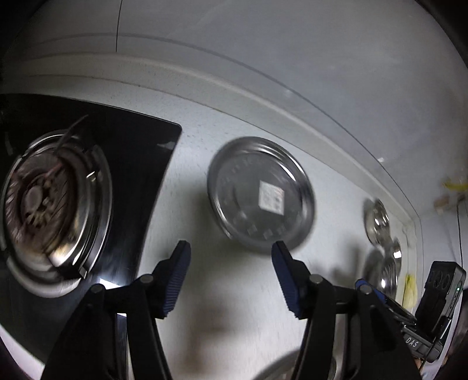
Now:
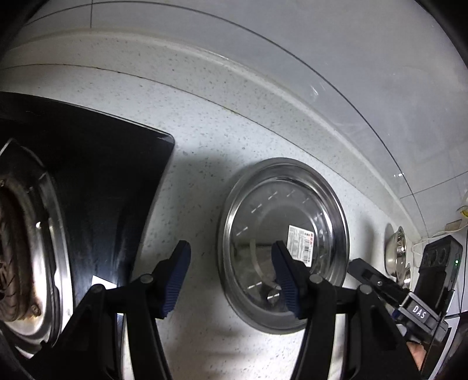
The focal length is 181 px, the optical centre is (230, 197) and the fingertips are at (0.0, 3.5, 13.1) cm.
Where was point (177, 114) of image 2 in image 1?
[182, 113]
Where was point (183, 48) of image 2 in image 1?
[184, 70]
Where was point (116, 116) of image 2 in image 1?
[142, 113]
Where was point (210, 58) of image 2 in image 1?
[202, 77]
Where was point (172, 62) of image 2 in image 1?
[177, 79]
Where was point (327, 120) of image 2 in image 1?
[284, 109]
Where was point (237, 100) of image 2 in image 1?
[221, 103]
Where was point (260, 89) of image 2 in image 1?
[235, 94]
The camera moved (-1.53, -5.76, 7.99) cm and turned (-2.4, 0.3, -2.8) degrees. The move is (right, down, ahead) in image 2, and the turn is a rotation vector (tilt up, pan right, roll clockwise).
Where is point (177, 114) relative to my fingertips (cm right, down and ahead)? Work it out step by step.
Match in image 1: (182, 113)
Lens distortion: too large to triangulate
Depth by eye ≈ 15.4 cm
Right of the camera ≈ -5.1 cm
Down from the camera ≈ -7.9 cm
Offset = (right, down, depth) − fingertips = (-5.1, -7.9, 15.4) − (0.0, 3.5, 13.1) = (-5.1, -11.4, 2.3) cm
Would closing now pinch that exact spot? no
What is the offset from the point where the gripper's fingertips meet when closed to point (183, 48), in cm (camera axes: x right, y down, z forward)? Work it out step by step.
Match in image 1: (184, 70)
Lens distortion: too large to triangulate
Depth by eye ≈ 12.1 cm
Right of the camera ≈ -4.4 cm
Down from the camera ≈ -13.8 cm
Offset = (right, down, depth) − fingertips = (-4.4, -13.8, 12.1) − (0.0, 3.5, 13.1) = (-4.4, -17.3, -1.0) cm
Would closing now pinch that exact spot? no
